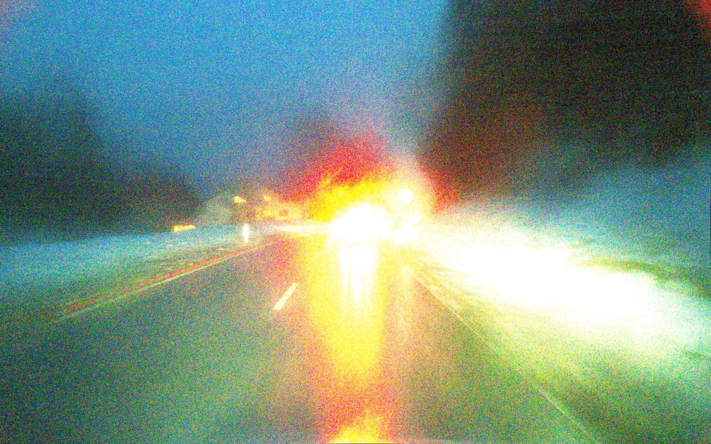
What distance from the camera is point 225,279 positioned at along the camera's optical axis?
1421cm

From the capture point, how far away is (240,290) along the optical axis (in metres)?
12.3

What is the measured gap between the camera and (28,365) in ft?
20.0

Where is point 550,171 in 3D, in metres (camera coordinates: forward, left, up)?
(19.67, -6.23, 1.47)

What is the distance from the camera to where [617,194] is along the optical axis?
39.8 ft

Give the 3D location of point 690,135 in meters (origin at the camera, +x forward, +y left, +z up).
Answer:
(11.11, -6.12, 1.47)

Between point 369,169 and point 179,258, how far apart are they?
47.5 ft

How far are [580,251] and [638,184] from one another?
6.51ft

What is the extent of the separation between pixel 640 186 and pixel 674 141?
1033mm

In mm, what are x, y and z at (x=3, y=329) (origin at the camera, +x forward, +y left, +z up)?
(7614, 4557, -1355)

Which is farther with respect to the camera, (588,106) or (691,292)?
(588,106)

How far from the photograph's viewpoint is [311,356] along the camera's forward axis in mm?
6733

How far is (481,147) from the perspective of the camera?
32048 mm

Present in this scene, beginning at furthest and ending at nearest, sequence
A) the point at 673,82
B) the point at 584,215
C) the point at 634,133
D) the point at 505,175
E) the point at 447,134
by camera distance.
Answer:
the point at 447,134
the point at 505,175
the point at 673,82
the point at 634,133
the point at 584,215

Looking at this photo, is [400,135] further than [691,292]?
Yes

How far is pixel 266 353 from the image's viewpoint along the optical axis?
22.1 ft

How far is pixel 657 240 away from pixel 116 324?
7.75 meters

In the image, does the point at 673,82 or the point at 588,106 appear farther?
the point at 588,106

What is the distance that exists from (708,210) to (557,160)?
1169cm

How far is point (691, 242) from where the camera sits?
7795 millimetres

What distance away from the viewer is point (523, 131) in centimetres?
2086

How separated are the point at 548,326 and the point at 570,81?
12.5 m

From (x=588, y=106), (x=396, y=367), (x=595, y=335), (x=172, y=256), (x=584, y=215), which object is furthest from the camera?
(x=172, y=256)
